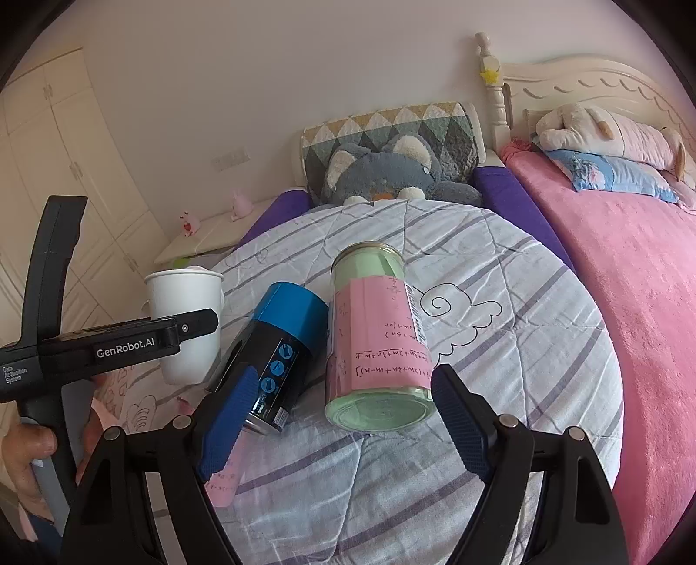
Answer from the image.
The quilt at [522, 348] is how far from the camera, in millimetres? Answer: 168 millimetres.
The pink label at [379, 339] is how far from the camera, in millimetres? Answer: 145 millimetres.
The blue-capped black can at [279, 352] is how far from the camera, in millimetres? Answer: 178 millimetres.
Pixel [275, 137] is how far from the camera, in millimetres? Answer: 1086 millimetres.
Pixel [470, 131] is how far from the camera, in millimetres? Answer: 725 millimetres.
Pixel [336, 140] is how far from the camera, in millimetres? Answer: 888 millimetres.
